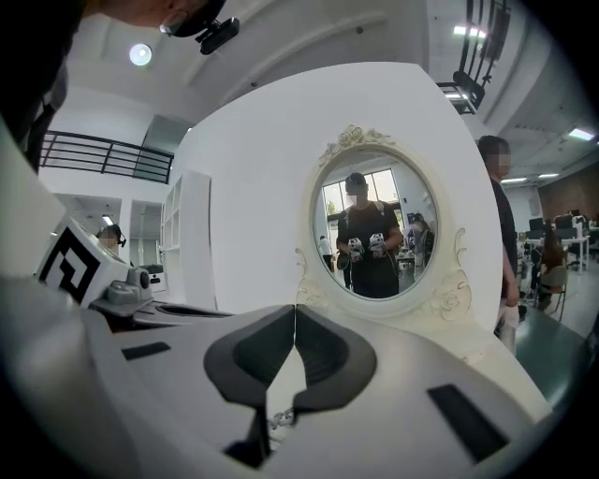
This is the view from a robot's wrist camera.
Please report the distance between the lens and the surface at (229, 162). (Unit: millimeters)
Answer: roughly 927 millimeters
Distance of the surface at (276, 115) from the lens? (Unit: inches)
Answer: roughly 27.3 inches
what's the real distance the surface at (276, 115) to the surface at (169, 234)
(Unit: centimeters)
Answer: roughly 139.3 centimeters
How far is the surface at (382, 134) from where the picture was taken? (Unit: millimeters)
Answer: roughly 402 millimeters
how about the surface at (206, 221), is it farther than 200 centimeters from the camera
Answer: no
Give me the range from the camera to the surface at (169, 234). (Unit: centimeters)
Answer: roughly 109.8 centimeters
